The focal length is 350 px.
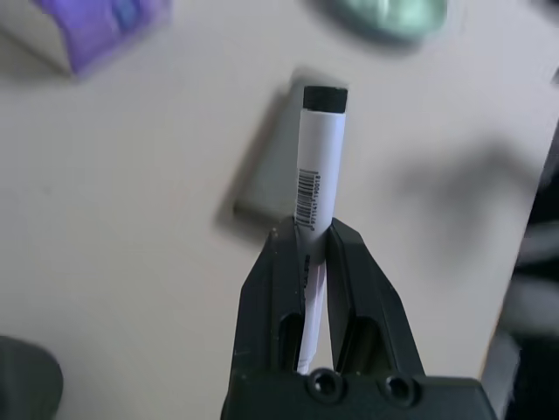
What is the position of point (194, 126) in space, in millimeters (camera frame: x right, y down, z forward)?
(-74, -75, 300)

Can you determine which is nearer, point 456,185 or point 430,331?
point 430,331

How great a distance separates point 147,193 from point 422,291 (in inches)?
9.88

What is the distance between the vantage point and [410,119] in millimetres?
392

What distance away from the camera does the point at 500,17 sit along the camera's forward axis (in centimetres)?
54.3

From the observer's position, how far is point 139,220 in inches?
10.06

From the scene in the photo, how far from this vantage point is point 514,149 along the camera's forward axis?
425mm

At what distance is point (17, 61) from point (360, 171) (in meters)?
0.306

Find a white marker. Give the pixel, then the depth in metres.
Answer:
(316,166), 0.111 metres

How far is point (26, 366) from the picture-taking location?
0.642ft

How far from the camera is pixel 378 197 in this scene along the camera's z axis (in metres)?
0.336

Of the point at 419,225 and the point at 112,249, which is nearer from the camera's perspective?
the point at 112,249

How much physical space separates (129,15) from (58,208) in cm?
17.0

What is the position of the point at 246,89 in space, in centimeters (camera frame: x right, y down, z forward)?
(-3.2, -11.9, 33.4)

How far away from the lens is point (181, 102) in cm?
30.5

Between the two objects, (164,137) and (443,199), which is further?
(443,199)

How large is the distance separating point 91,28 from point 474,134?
0.413 m

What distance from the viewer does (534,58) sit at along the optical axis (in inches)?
20.46
